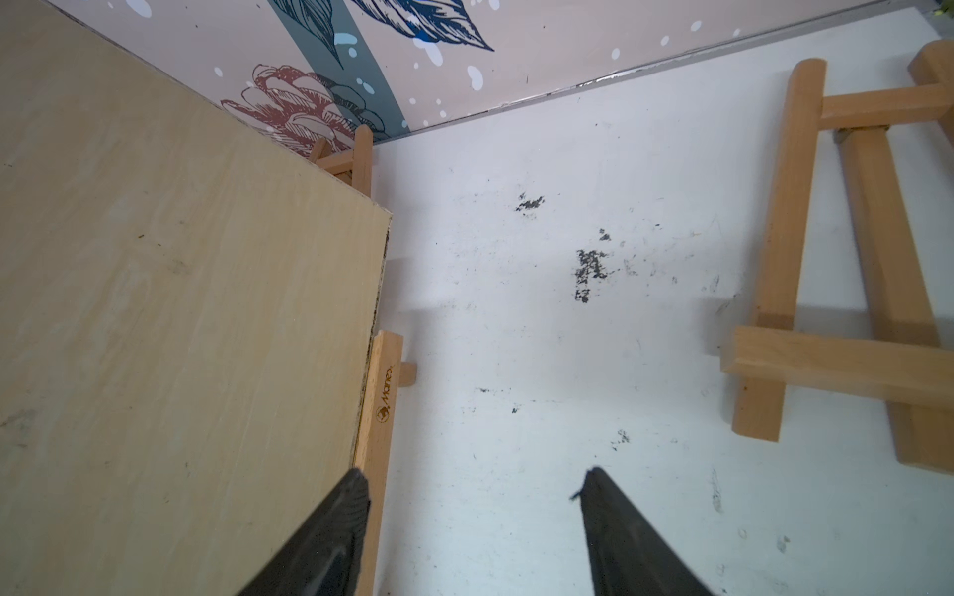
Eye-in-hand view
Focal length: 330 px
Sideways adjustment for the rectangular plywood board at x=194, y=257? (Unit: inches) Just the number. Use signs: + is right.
-6.6
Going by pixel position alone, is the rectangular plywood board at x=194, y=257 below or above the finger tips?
above
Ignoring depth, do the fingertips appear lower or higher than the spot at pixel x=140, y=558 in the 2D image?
higher
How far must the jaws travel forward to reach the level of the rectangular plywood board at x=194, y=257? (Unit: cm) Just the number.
12.3
